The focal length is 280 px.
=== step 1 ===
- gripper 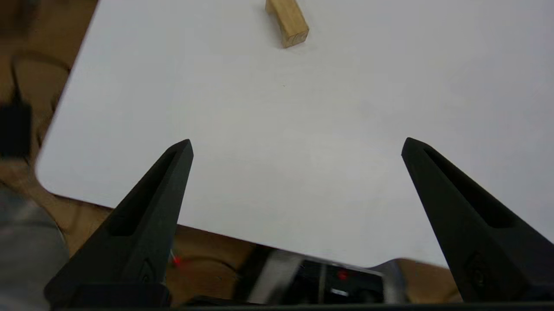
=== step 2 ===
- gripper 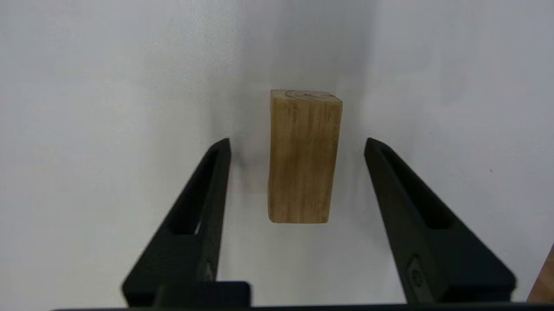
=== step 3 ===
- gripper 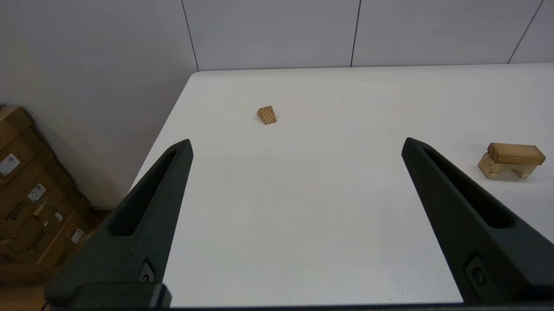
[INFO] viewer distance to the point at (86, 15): 63.9 centimeters
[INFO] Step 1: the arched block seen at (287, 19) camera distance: 33.0 centimeters
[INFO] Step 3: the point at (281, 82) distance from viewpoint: 66.2 centimeters
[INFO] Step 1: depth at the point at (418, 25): 39.3 centimeters
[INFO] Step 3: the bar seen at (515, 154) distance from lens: 39.7 centimeters
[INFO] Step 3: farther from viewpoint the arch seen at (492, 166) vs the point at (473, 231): the arch seen at (492, 166)
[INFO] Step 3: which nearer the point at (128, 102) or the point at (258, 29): the point at (258, 29)
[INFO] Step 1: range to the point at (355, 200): 35.4 centimeters
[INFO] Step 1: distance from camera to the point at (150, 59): 32.9 centimeters
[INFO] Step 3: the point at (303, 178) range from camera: 43.6 centimeters
